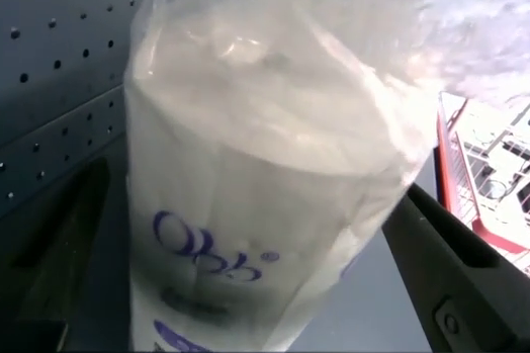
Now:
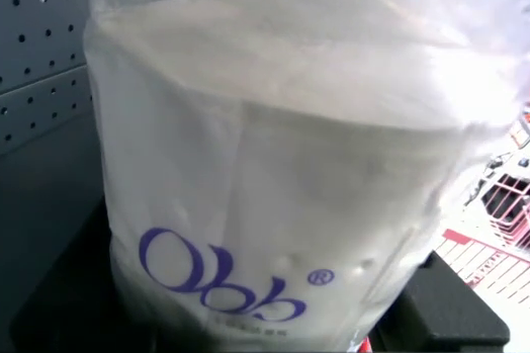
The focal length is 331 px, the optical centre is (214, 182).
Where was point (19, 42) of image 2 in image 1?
[84, 59]
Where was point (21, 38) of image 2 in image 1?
[85, 53]
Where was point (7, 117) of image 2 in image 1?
[68, 138]
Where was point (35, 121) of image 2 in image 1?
[93, 139]
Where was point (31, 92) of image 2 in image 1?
[92, 109]
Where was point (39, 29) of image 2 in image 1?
[103, 42]
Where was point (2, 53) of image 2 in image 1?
[67, 71]
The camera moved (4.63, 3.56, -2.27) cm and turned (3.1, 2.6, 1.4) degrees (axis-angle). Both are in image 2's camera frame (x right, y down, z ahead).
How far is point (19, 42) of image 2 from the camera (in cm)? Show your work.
In image 1: (84, 59)
Lens distortion: small
With the camera's turn undone = (84, 59) rotated by (-3.1, -2.6, -1.4) degrees = (66, 80)
Parallax in x = 66 - 19 = 47 px
Pixels from centre = 66 - 214 = -148 px
Depth = (focal length * move right - pixels from centre * move ahead) / parallax = (331 * 4.63 - (-148) * (-2.27)) / 47 = (1532.53 - 335.96) / 47 = 1196.57 / 47 = 25.5 cm
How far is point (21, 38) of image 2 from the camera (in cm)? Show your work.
In image 1: (85, 53)
Lens distortion: small
With the camera's turn undone = (85, 53) rotated by (-3.1, -2.6, -1.4) degrees = (67, 74)
Parallax in x = 67 - 21 = 46 px
Pixels from centre = 67 - 214 = -147 px
Depth = (focal length * move right - pixels from centre * move ahead) / parallax = (331 * 4.63 - (-147) * (-2.27)) / 46 = (1532.53 - 333.69) / 46 = 1198.84 / 46 = 26.1 cm
